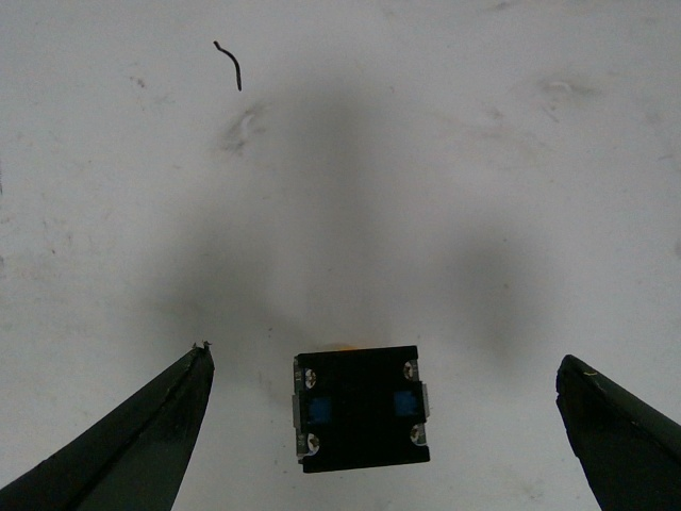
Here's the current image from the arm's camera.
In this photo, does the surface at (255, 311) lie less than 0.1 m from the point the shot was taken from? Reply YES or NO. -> NO.
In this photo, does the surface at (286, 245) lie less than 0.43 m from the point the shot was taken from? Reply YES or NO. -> YES.
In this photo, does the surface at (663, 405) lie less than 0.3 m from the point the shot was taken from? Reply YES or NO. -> YES.
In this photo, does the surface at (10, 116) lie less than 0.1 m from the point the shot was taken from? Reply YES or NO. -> NO.
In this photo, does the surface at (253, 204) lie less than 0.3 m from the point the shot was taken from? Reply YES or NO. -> YES.
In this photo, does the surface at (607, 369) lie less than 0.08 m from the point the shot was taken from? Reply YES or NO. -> NO.
